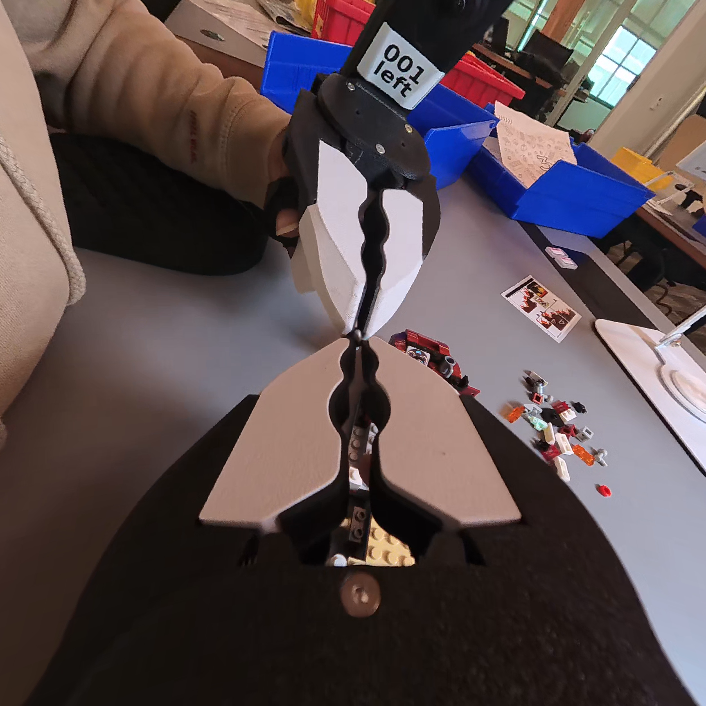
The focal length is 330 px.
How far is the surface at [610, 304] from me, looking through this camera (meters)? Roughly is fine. 0.47 meters
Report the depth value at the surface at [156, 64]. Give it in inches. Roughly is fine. 10 inches
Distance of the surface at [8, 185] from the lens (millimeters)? 136 millimeters
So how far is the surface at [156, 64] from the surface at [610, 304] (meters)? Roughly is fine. 0.58 meters
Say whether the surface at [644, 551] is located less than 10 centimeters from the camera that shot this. No
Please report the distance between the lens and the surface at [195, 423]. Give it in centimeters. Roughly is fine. 18 centimeters
